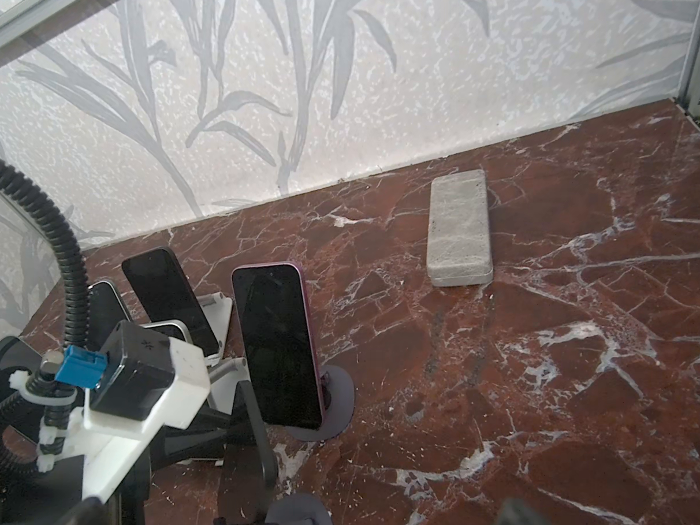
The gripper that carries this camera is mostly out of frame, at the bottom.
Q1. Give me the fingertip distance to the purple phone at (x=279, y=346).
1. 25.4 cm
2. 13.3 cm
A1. 1. 25.4 cm

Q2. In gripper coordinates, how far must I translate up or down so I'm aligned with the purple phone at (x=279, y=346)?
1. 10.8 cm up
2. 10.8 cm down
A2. 2. 10.8 cm down

